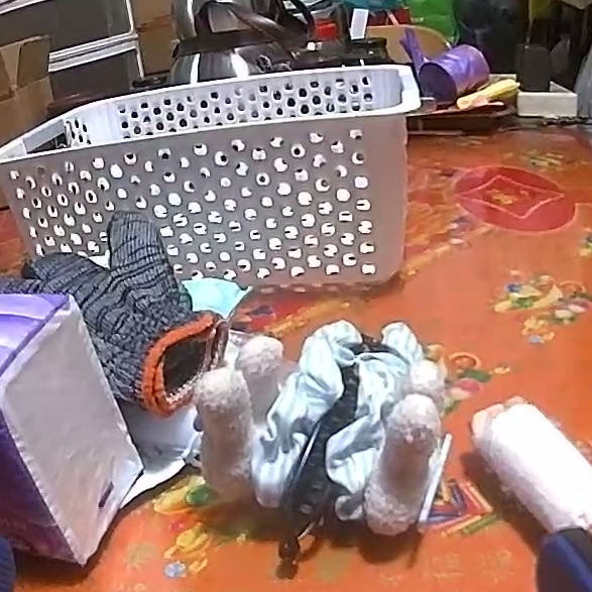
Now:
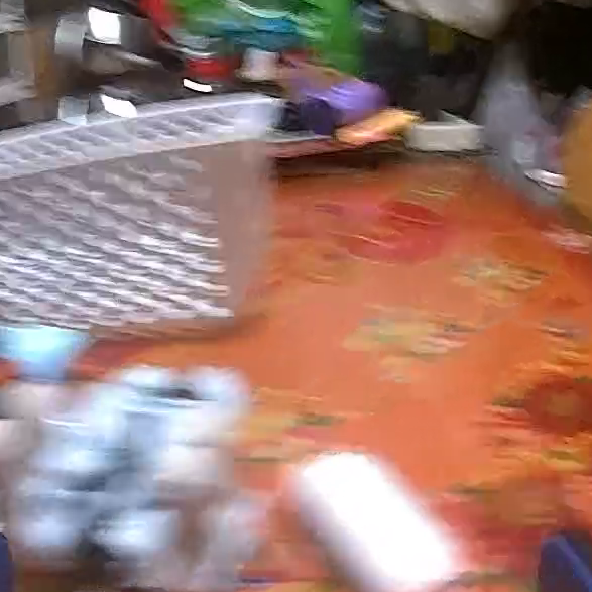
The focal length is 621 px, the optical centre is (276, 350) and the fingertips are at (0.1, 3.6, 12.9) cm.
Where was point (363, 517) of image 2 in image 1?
[542, 460]
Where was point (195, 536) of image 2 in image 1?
[407, 475]
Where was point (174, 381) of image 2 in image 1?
[364, 335]
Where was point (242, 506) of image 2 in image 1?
[440, 449]
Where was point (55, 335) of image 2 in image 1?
[215, 286]
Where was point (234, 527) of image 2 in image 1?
[434, 468]
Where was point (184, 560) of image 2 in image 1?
[393, 496]
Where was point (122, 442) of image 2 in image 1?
[339, 390]
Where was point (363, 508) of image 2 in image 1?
[542, 453]
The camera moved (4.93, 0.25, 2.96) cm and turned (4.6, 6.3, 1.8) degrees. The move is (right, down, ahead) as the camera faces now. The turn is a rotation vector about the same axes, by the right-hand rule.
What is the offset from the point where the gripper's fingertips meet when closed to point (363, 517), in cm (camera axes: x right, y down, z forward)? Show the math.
Same point in image 1: (542, 460)
Lens distortion: too large to triangulate
Depth ≈ 20.2 cm
Right of the camera ≈ 2.9 cm
Down from the camera ≈ 5.6 cm
Offset = (right, down, depth) − fingertips = (2.9, 5.6, 20.2) − (0.1, 3.6, 12.9) = (2.8, 2.0, 7.3) cm
Between the fingers? no
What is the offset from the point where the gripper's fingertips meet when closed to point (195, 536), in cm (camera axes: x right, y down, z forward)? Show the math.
Same point in image 1: (407, 475)
Lens distortion: small
Corrected for the turn = (407, 475) rotated by (-4.6, -6.3, -1.8) degrees = (343, 522)
Shift in x = 343 − 195 = 148 px
Pixels from centre = 343 − 276 = 67 px
Depth = (focal length × move right − pixels from centre × move ahead) / shift = (621 × 4.93 − 67 × 2.96) / 148 = (3061.53 − 198.32) / 148 = 2863.21 / 148 = 19.3 cm
Right of the camera ≈ -2.6 cm
Down from the camera ≈ 6.0 cm
Offset = (right, down, depth) − fingertips = (-2.6, 6.0, 19.3) − (0.1, 3.6, 12.9) = (-2.7, 2.4, 6.4) cm
Between the fingers? no
